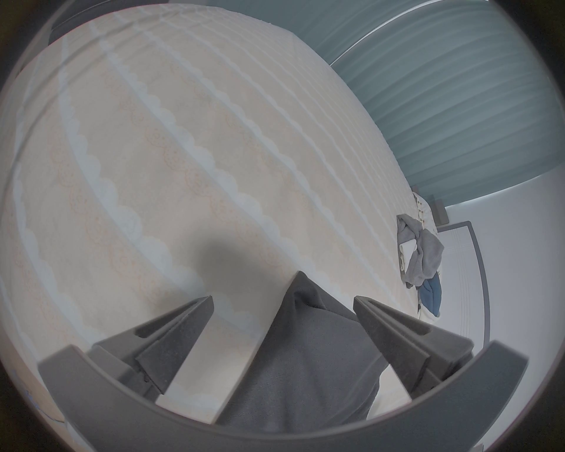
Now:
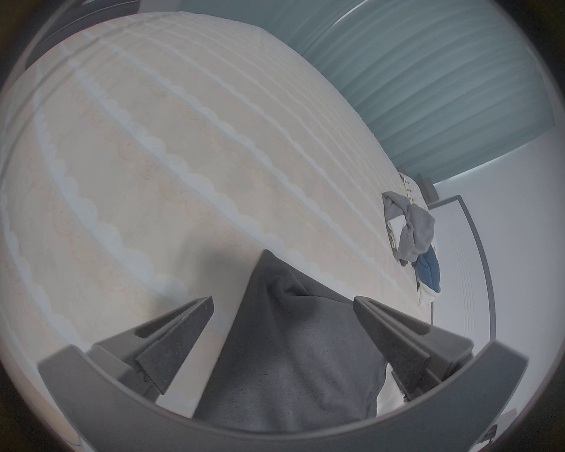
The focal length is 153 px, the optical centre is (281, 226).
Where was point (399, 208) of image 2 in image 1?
[411, 232]
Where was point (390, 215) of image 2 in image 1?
[403, 239]
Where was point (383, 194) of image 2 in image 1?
[398, 217]
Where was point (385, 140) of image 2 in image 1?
[402, 158]
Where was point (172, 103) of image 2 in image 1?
[216, 110]
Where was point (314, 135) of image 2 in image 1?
[344, 156]
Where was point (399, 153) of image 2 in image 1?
[415, 172]
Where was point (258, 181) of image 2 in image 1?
[297, 204]
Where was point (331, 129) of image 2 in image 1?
[358, 148]
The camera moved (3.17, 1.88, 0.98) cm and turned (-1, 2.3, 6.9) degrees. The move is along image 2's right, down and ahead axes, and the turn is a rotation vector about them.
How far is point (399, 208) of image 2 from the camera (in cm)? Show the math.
Same point in image 1: (411, 232)
Lens distortion: too large to triangulate
Depth by eye ≈ 39.6 cm
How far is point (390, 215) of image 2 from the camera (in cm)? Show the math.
Same point in image 1: (403, 239)
Lens distortion: too large to triangulate
Depth by eye ≈ 37.7 cm
